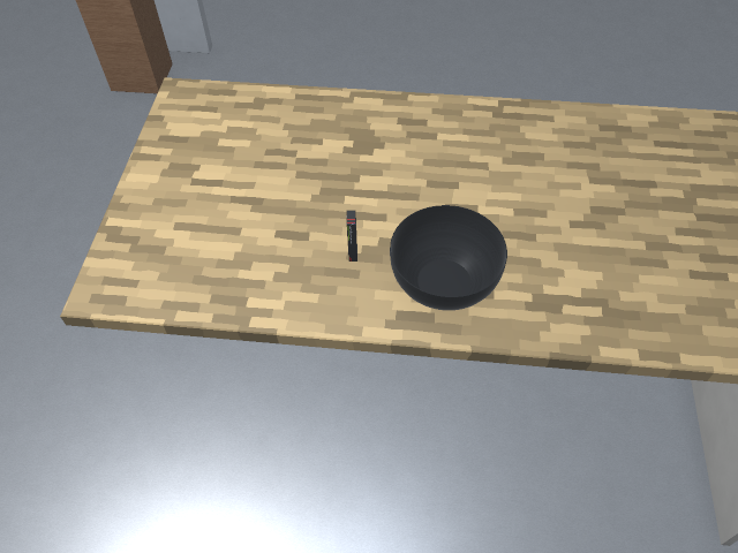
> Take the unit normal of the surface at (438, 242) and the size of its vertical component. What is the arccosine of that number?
Roughly 46°
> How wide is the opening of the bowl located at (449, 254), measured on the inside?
Roughly 17.4 centimetres
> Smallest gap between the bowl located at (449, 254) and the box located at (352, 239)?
Roughly 5.8 centimetres
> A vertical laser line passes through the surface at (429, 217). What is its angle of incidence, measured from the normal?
Roughly 83°
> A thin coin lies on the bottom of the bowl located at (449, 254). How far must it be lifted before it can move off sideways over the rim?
Roughly 8.3 centimetres
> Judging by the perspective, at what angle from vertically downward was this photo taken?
Roughly 36°
